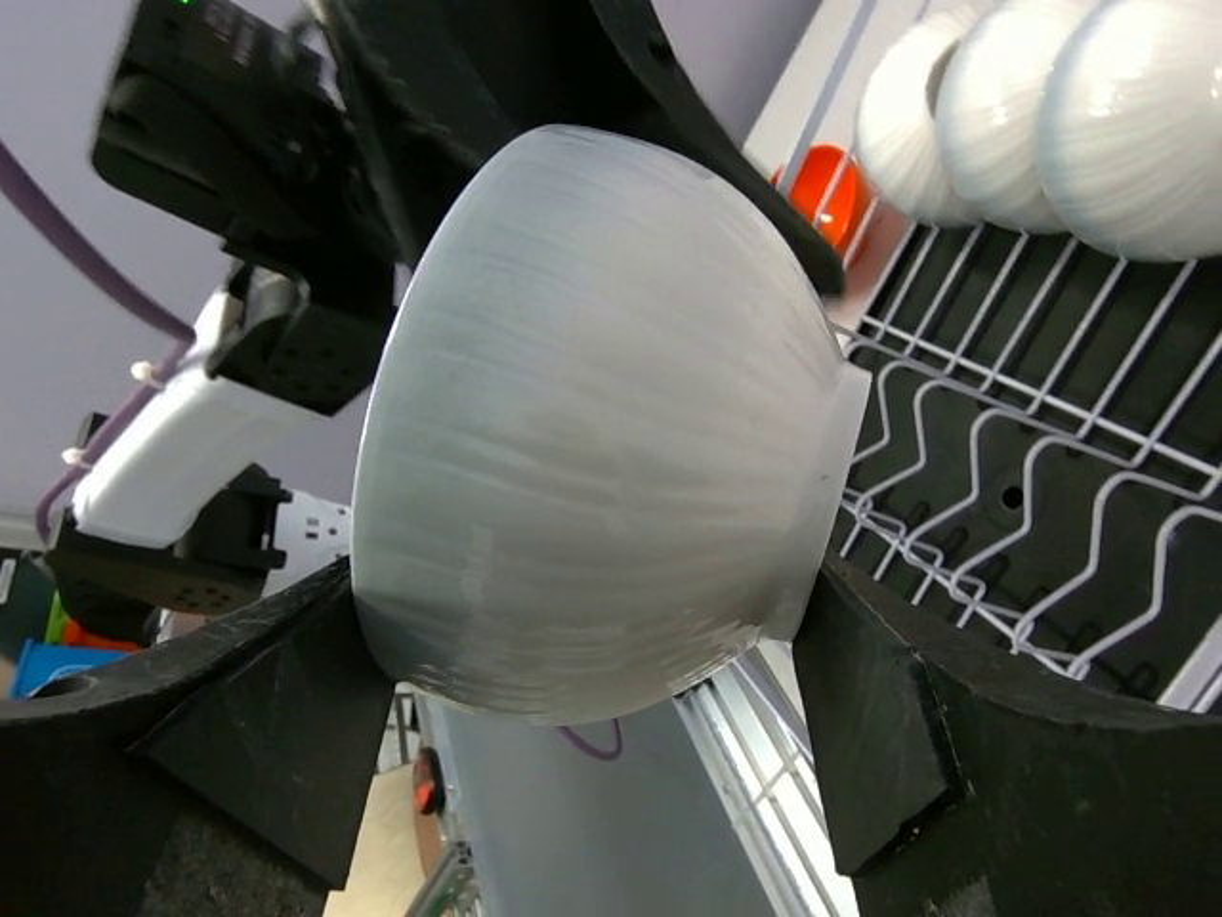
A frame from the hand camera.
(1) Edge to edge, how wide is the white bowl at pixel x=617, y=405? Report lengths in millimeters. No need to be exact.
Solution: Roughly 74 millimeters.
(2) The white bowl at pixel x=617, y=405 is how far from the camera? Report lengths in millimeters. No need to be exact.
Solution: Its depth is about 106 millimeters.
